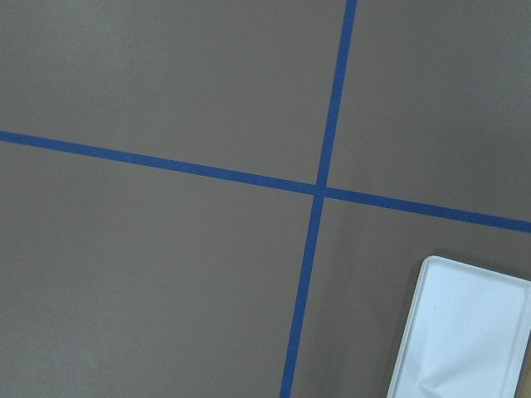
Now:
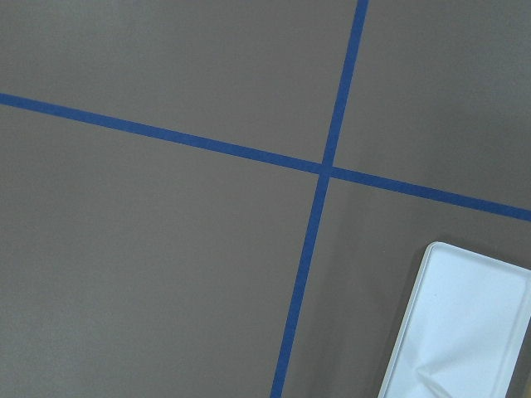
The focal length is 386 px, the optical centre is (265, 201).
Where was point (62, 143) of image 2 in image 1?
[71, 176]
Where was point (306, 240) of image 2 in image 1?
[304, 259]
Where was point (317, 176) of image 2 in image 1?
[312, 196]
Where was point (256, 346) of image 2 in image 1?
[261, 364]
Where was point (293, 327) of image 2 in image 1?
[295, 344]
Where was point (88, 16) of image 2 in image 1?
[91, 58]
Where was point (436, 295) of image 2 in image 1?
[435, 309]
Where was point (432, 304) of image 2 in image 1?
[432, 318]
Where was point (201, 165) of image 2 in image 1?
[201, 191]
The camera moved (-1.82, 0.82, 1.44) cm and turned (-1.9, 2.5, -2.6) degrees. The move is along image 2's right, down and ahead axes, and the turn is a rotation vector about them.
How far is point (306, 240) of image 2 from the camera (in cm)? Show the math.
Same point in image 1: (304, 259)
Lens distortion: small
Without the rotation = (304, 259) rotated by (1.9, -2.5, 2.6) degrees = (285, 247)
Parallax in x = 285 - 306 = -21 px
Pixels from centre = 285 - 265 = 20 px
Depth = (focal length * move right - pixels from centre * move ahead) / parallax = (386 * (-1.82) - 20 * 1.44) / (-21) = (-702.52 - 28.8) / (-21) = -731.32 / (-21) = 34.8 cm
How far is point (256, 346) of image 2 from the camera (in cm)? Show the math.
Same point in image 1: (261, 364)
Lens distortion: small
Without the rotation = (261, 364) rotated by (1.9, -2.5, 2.6) degrees = (237, 349)
Parallax in x = 237 - 256 = -19 px
Pixels from centre = 237 - 265 = -28 px
Depth = (focal length * move right - pixels from centre * move ahead) / parallax = (386 * (-1.82) - (-28) * 1.44) / (-19) = (-702.52 - (-40.32)) / (-19) = -662.2 / (-19) = 34.9 cm
